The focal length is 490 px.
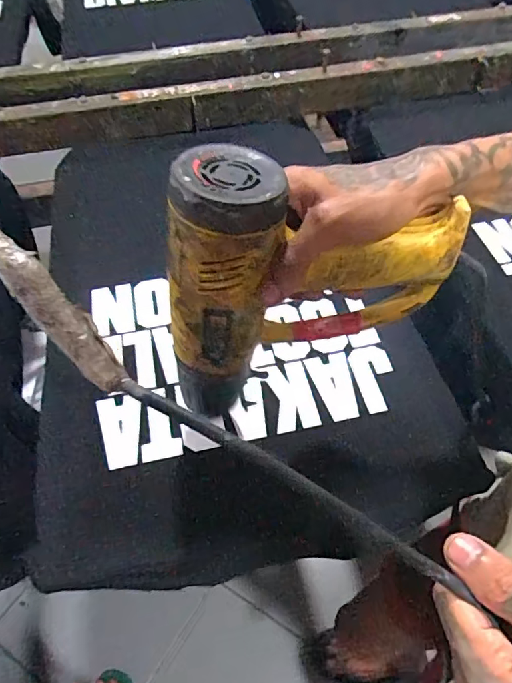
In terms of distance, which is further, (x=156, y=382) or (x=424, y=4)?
(x=424, y=4)

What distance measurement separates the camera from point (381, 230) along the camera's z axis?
0.305 meters

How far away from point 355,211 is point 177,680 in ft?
3.951

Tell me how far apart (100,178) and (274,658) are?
1.156m

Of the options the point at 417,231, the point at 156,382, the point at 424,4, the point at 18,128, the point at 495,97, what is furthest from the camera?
the point at 424,4

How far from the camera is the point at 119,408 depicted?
1.589ft

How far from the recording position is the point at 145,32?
44.89 inches

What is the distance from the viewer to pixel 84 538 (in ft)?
1.362

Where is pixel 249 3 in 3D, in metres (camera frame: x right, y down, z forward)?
(-0.013, -0.737, 1.111)

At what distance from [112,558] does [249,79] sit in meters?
0.701

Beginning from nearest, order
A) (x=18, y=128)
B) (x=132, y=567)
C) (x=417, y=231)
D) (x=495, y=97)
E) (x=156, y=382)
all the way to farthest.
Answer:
(x=417, y=231) < (x=132, y=567) < (x=156, y=382) < (x=18, y=128) < (x=495, y=97)

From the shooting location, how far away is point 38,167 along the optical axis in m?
0.768

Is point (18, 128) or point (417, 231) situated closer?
point (417, 231)

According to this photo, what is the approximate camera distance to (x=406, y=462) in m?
0.466

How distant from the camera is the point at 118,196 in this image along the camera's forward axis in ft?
2.756

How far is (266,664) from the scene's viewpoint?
1164 millimetres

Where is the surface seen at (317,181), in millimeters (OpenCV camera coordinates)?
(38, -98, 305)

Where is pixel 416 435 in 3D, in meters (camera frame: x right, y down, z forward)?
(0.158, 0.092, 0.470)

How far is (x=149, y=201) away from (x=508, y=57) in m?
0.635

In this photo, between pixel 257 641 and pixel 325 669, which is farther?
pixel 257 641

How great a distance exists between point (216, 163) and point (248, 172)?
0.78 inches

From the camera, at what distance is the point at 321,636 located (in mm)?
1084

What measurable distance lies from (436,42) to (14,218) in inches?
29.36
